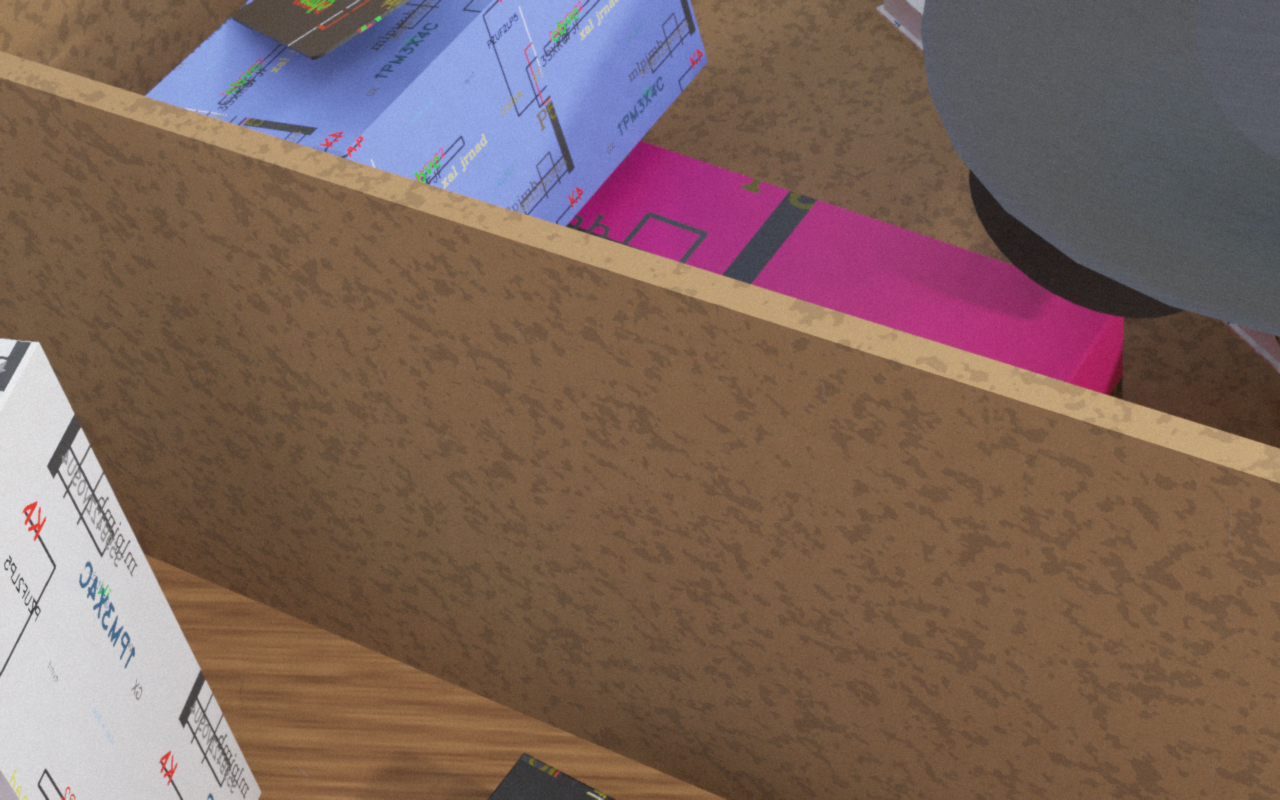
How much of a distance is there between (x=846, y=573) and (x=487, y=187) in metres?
0.164

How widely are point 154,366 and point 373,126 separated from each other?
0.237 ft

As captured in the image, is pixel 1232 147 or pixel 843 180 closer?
pixel 1232 147

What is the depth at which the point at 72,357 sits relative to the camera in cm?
53.3

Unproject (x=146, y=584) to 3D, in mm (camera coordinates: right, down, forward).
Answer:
(-101, 38, 475)

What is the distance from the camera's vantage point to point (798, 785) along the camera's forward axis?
0.498 meters

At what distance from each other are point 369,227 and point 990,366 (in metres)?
0.123

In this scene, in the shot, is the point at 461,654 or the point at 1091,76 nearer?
the point at 1091,76

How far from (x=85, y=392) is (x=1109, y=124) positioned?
0.244 m

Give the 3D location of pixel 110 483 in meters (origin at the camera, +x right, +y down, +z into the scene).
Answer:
(-0.131, 0.021, 0.574)

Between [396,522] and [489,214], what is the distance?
117mm

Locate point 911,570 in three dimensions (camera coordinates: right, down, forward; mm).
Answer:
(49, 31, 415)

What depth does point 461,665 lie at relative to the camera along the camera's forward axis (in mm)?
544

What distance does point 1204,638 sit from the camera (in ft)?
1.259

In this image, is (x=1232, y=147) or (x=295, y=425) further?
(x=295, y=425)

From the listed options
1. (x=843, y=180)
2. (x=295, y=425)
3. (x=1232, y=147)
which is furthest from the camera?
(x=843, y=180)

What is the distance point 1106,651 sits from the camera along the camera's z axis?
0.401m

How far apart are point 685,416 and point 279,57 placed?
177 mm

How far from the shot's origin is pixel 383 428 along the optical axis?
0.479 m

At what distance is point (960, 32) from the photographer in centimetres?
48.3

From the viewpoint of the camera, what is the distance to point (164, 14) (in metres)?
0.634

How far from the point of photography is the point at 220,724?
0.516 metres

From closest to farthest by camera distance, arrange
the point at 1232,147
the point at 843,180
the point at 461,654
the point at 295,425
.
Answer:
the point at 1232,147
the point at 295,425
the point at 461,654
the point at 843,180
